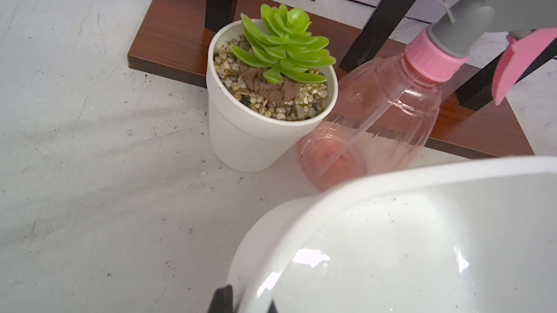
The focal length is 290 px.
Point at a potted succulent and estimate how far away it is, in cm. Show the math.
Location: (269, 75)
Edges: (208, 91), (337, 84)
Span in pixels = sqrt((337 - 208)**2 + (91 - 84)**2) = 129 px
Actual span ~ 9.0 cm
Distance = focal length * actual span / span in pixels = 290 * 9.0 / 129 = 20.2 cm
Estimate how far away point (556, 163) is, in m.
0.102
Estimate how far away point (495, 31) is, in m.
0.154
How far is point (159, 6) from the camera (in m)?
0.304
